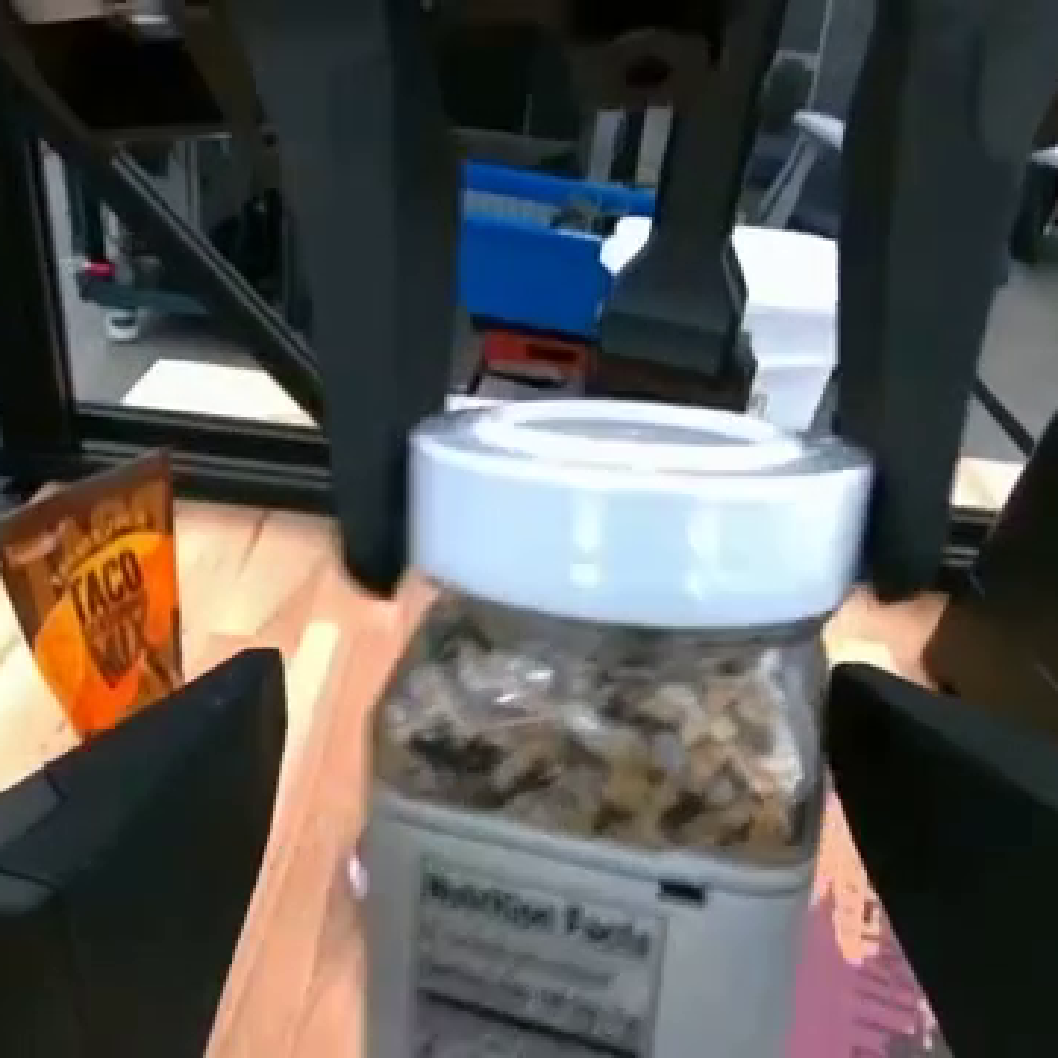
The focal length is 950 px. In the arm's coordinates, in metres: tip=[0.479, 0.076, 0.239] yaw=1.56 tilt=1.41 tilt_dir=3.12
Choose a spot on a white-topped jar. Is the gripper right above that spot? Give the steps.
White-topped jar: pixel (595, 797)
Going straight down, the gripper lands at: (564, 697)
Gap right in the image ≈ -0.002 m
Gap up in the image ≈ -0.028 m
Image right, in the arm's axes = (cos(yaw), sin(yaw)) = (cos(1.56), sin(1.56)) = (0.011, 1.000)
Image up, in the arm's axes = (-sin(yaw), cos(yaw)) = (-1.000, 0.011)
Move = gap right · image right + gap up · image up = -0.002 · (0.011, 1.000) + (-0.028) · (-1.000, 0.011) = (0.028, -0.002) m
Goal = tip + move = (0.479, 0.076) + (0.028, -0.002) = (0.507, 0.074) m
Length of the move = √(0.028² + (-0.002)²) = 0.028 m
Lined up (within 0.02 m)? 0.028 ≥ 0.02, so no
